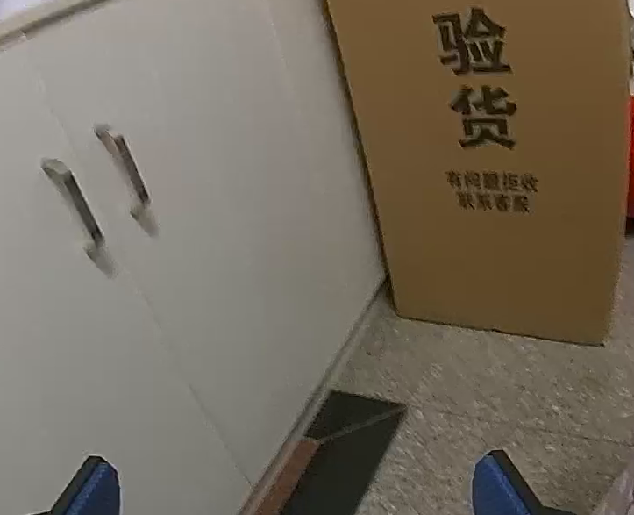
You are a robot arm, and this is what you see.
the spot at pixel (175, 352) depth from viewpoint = 593 millimeters
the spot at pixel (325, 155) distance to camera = 853 millimeters
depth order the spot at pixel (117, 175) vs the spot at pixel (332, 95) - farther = The spot at pixel (332, 95)
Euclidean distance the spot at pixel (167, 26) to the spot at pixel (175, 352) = 365 millimeters
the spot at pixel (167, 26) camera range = 538 millimeters
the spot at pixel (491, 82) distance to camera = 737 millimeters
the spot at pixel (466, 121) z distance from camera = 793 millimeters
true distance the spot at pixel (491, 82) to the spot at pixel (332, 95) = 258 millimeters
